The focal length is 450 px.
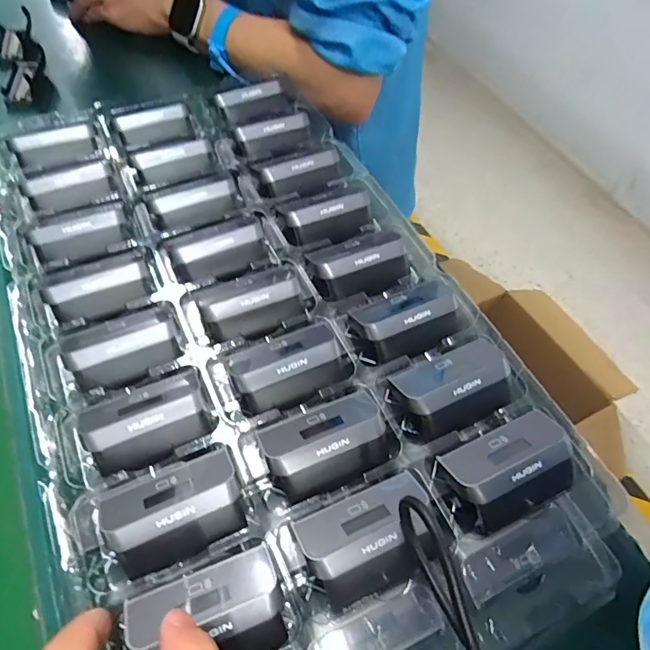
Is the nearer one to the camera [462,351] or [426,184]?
[462,351]

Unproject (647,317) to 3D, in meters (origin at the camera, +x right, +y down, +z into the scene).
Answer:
(0.880, -0.012, 1.270)

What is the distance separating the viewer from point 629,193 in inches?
61.22

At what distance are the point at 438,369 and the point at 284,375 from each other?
101mm

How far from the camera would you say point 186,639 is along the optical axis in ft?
0.561

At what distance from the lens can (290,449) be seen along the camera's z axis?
0.254 metres

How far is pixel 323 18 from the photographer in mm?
457

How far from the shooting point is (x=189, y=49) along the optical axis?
585mm

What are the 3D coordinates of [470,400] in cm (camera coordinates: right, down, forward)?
(9.1, 4.9, 28.3)

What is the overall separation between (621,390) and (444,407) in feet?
2.872

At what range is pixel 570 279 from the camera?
1.335 metres

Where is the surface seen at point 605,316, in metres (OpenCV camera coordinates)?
(0.774, -0.014, 1.282)

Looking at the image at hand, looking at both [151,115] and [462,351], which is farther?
[151,115]

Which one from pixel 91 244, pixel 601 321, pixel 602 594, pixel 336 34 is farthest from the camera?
pixel 601 321

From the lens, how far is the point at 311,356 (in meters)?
0.292

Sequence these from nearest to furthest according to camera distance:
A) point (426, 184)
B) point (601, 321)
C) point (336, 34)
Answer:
point (336, 34) < point (601, 321) < point (426, 184)

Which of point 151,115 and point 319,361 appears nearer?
point 319,361

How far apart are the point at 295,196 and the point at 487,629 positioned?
1.095 ft

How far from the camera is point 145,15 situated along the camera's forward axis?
58.7 centimetres

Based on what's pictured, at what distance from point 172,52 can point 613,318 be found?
1.239 m

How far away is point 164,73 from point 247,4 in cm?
14.9

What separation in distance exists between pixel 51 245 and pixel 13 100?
0.991ft

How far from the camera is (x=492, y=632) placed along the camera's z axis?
0.765ft
